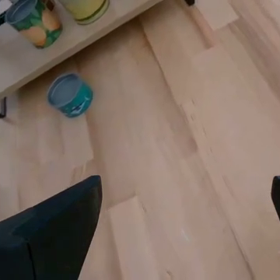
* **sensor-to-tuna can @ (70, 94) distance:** 39.0 cm
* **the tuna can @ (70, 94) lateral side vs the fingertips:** Left
